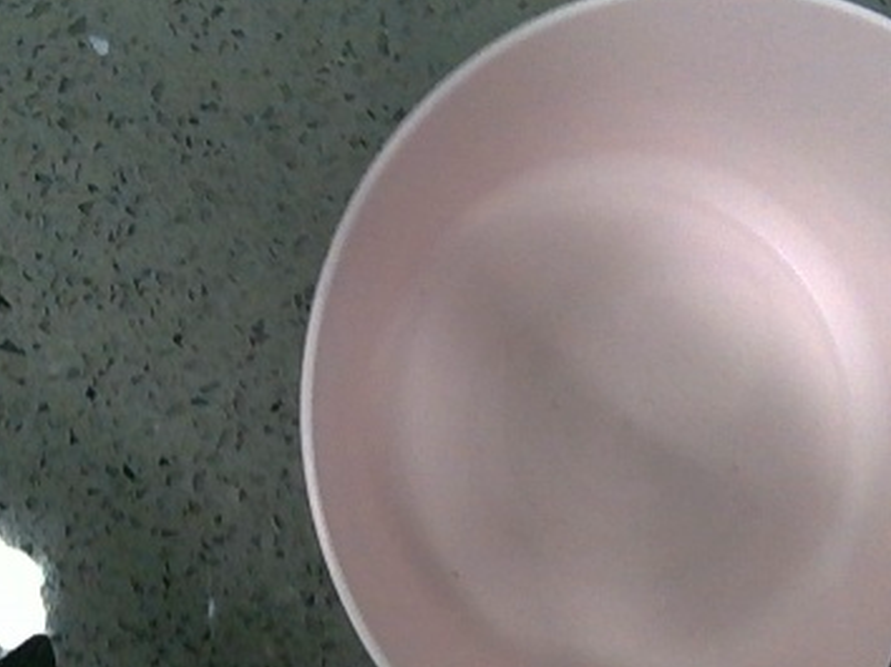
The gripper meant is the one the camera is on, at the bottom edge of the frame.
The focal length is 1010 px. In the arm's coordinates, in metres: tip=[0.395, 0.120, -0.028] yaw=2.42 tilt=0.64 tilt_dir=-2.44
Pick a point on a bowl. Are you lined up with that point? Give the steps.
Bowl: pixel (718, 368)
Going straight down, the gripper lands at: (412, 640)
Error right in the picture ≈ 0.060 m
Error up in the picture ≈ 0.044 m
Picture right, in the arm's axes = (cos(yaw), sin(yaw)) = (cos(2.42), sin(2.42)) = (-0.751, 0.661)
Picture up, in the arm's axes = (-sin(yaw), cos(yaw)) = (-0.661, -0.751)
Move = error right · picture right + error up · picture up = 0.060 · (-0.751, 0.661) + 0.044 · (-0.661, -0.751) = (-0.074, 0.007) m
New position = tip + move = (0.395, 0.120) + (-0.074, 0.007) = (0.321, 0.127) m
Distance to move = √((-0.074)² + 0.007²) = 0.074 m
Lined up (within 0.02 m)? 0.074 ≥ 0.02, so no
